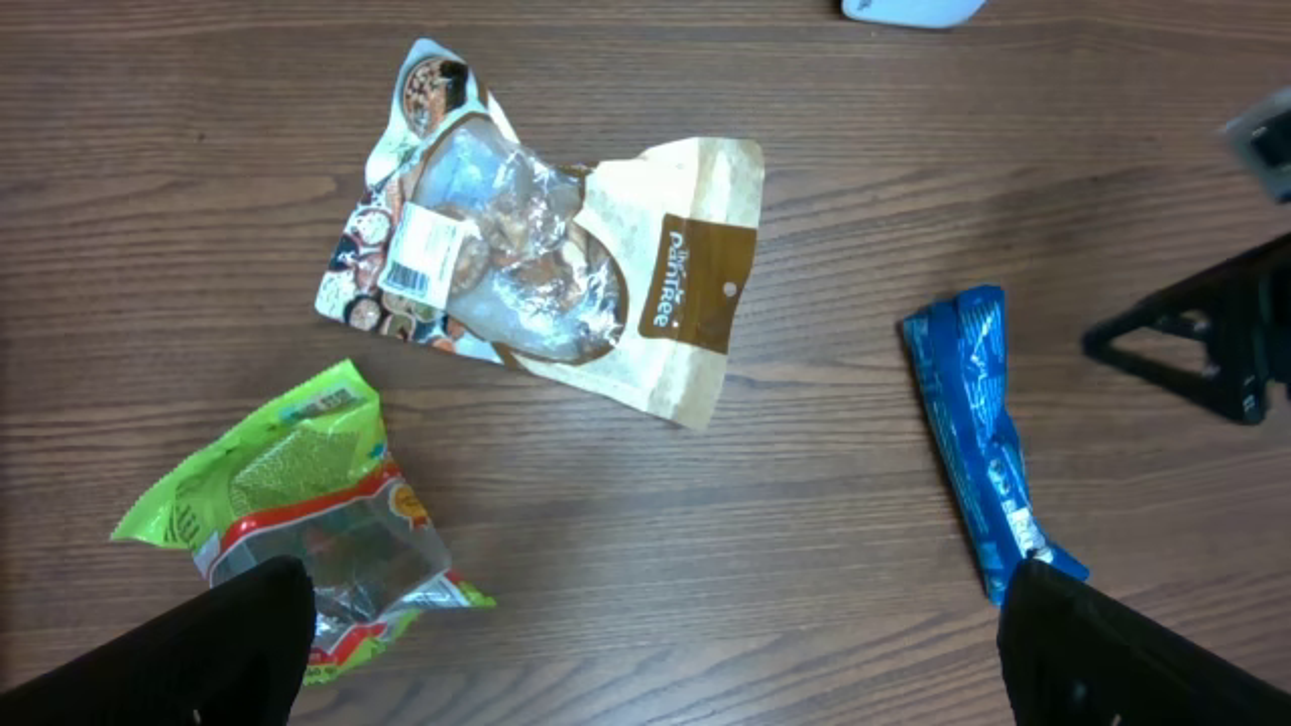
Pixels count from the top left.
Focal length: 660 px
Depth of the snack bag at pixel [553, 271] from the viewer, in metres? It's about 0.355 metres away.
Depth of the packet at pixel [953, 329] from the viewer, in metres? It's about 0.384 metres away.
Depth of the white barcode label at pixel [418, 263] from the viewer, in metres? It's about 0.342 metres away.
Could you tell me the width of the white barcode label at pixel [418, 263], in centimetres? Roughly 3.6 centimetres.
